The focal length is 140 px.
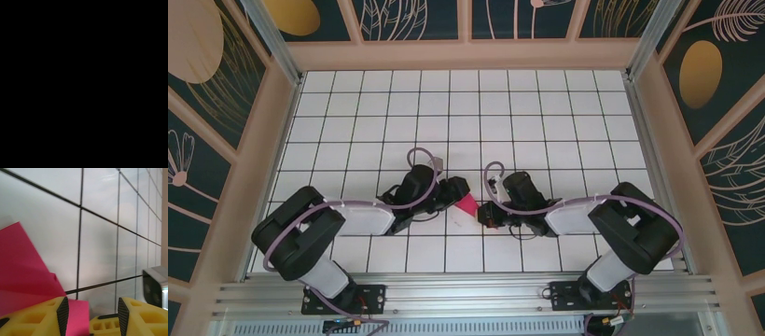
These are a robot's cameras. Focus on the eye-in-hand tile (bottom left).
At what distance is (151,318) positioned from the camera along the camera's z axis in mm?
70

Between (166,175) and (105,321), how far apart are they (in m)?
0.70

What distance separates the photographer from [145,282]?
148 mm

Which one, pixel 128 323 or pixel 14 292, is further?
pixel 14 292

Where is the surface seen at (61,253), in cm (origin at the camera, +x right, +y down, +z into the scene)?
(-2.3, 0.1, 14.6)

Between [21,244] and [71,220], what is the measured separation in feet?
0.21

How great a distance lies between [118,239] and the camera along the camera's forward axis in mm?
248

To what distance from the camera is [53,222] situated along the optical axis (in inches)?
5.42

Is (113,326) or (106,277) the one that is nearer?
(113,326)

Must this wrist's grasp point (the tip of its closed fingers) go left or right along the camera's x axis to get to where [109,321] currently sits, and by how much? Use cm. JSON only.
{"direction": "right", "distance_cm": 2.2}

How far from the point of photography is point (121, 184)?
10.05 inches

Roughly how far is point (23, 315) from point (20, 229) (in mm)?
68

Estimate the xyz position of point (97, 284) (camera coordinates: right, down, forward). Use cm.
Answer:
(1.9, 4.6, 19.6)

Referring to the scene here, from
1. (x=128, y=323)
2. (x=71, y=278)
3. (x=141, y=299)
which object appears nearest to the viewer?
(x=128, y=323)

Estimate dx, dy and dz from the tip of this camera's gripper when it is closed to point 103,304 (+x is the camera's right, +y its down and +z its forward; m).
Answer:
(0.023, 0.045, 0.115)

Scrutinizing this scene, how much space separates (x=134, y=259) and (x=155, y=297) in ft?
0.61

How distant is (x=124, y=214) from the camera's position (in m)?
0.27

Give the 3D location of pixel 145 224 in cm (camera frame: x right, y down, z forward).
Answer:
(16.9, -7.6, 37.3)

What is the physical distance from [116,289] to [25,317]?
7.81 inches

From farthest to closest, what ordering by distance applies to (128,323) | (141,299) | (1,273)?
1. (141,299)
2. (1,273)
3. (128,323)

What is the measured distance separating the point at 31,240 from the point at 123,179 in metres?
0.23

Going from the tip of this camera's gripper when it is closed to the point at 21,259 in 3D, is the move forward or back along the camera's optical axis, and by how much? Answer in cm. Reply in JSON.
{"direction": "forward", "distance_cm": 1.8}

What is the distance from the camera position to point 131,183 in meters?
0.30

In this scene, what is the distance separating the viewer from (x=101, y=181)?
20.5cm

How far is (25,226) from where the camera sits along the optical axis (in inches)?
4.59

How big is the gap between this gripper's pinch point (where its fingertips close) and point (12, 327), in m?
0.05

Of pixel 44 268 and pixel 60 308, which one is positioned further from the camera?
pixel 44 268
